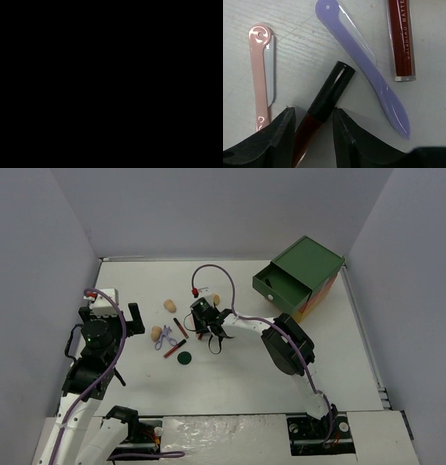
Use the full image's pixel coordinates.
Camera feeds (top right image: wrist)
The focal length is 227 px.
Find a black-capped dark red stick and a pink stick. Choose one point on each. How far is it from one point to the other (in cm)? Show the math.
Black-capped dark red stick: pixel (326, 92), depth ≈ 14.3 cm
Pink stick: pixel (262, 73), depth ≈ 15.1 cm
Difference in the image plane ≈ 4.4 cm
Depth difference = 15.1 - 14.3 = 0.8 cm
Distance = √(difference in the image plane² + depth difference²) = √(4.4² + 0.8²) = 4.5 cm
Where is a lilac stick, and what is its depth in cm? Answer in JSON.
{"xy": [361, 62], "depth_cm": 14.6}
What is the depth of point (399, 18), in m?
0.14
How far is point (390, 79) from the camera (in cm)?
14.6
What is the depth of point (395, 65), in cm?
14.3
